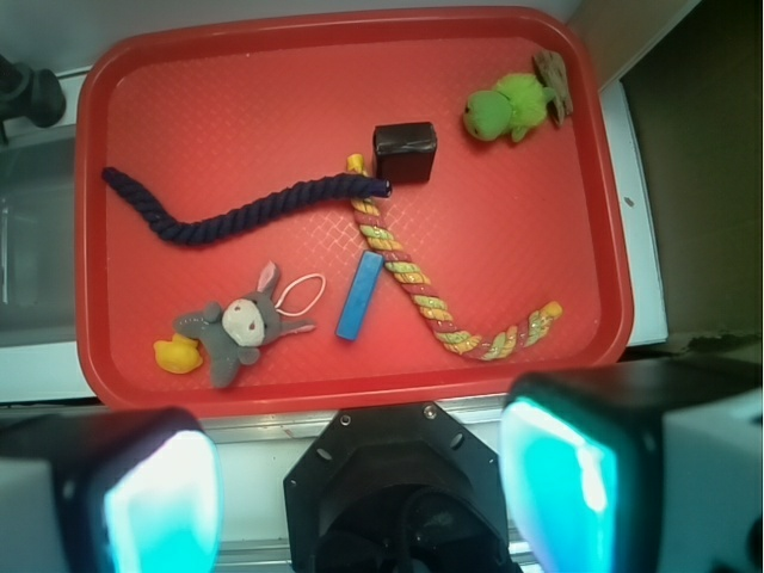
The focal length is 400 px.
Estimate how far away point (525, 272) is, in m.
0.30
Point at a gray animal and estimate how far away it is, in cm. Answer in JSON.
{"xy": [240, 325], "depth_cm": 26.6}
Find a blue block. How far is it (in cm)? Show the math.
Position in the image: (358, 297)
Edges: (345, 338), (375, 253)
Apparent span = √((375 - 345)² + (338 - 253)²) = 90 px
True span ≈ 6.3 cm
Depth = focal length × true span / apparent span = 400 × 6.3 / 90 = 28.0 cm
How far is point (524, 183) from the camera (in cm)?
30.3
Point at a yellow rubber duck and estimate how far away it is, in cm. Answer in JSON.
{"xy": [179, 352], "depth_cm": 27.5}
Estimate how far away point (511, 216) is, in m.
0.30
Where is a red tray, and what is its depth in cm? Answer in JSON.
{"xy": [597, 240], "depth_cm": 30.0}
